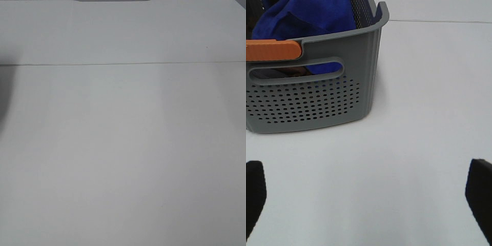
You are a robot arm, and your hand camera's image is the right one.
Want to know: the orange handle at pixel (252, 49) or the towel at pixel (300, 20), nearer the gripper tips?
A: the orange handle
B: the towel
A: the orange handle
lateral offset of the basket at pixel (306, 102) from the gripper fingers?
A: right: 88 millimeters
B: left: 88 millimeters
B: left: 88 millimeters
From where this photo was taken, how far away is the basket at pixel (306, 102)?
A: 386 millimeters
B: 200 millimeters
A: 386 millimeters
